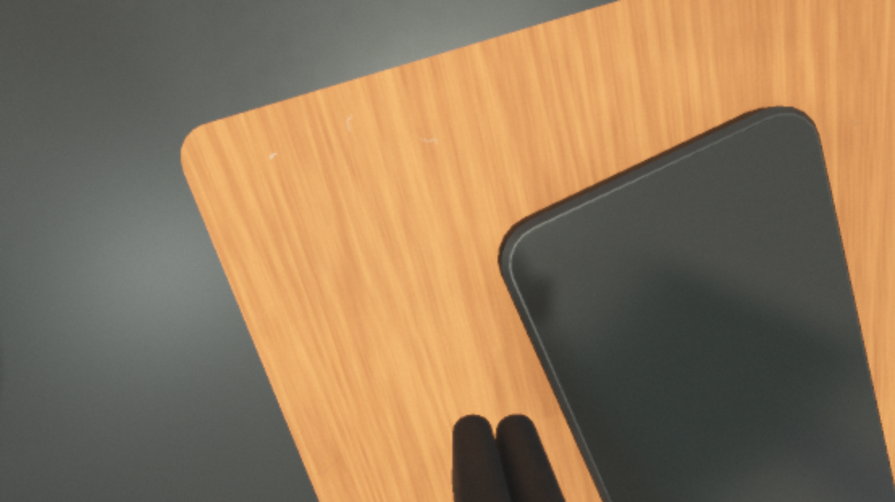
Euclidean distance to the phone at (x=719, y=383) from fingertips (cm): 6.3
wrist-cam TCP alignment to the point at (x=344, y=117) (cm): 3.3 to the left, then 7.3 up
the point at (x=344, y=117) forward offset from the jaw tips along the approach axis (cm): 2.5
